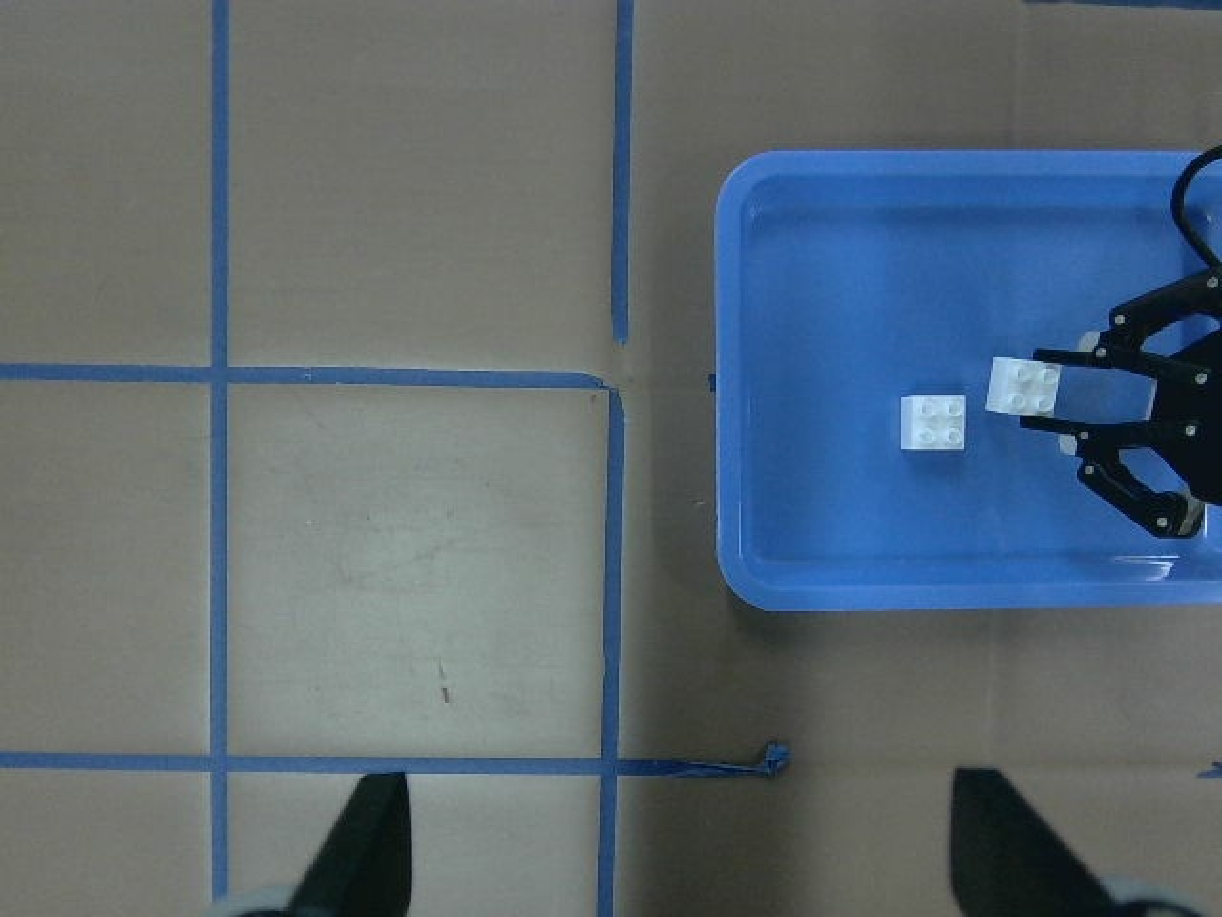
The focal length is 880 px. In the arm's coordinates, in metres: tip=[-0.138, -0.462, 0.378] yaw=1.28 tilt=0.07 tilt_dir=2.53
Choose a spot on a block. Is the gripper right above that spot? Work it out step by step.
Block: at (930, 419)
Spot straight below the gripper: (623, 529)
Gap right in the picture ≈ 0.182 m
Gap up in the picture ≈ 0.065 m
Picture right, in the arm's axes = (cos(yaw), sin(yaw)) = (cos(1.28), sin(1.28)) = (0.287, 0.958)
Picture up, in the arm's axes = (-sin(yaw), cos(yaw)) = (-0.958, 0.287)
Move = gap right × picture right + gap up × picture up = 0.182 × (0.287, 0.958) + 0.065 × (-0.958, 0.287) = (-0.010, 0.193) m
Target = tip + move = (-0.138, -0.462) + (-0.010, 0.193) = (-0.148, -0.269) m
Length of the move = √((-0.010)² + 0.193²) = 0.193 m
Lined up (within 0.02 m)? 0.193 ≥ 0.02, so no
